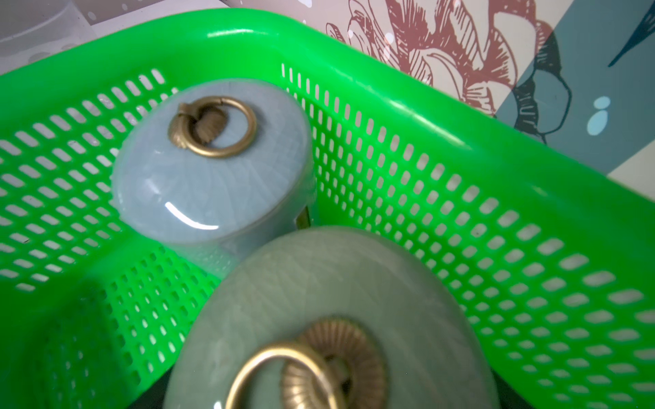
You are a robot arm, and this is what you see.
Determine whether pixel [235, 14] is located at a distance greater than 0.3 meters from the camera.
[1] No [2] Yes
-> 1
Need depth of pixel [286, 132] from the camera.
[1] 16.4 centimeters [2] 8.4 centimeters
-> 2
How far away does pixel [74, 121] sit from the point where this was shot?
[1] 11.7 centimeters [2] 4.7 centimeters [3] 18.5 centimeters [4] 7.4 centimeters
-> 1
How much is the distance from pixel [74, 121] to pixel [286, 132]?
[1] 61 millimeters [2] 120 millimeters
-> 2
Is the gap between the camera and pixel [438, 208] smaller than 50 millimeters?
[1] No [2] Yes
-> 1
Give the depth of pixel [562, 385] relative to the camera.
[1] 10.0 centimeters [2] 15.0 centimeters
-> 1
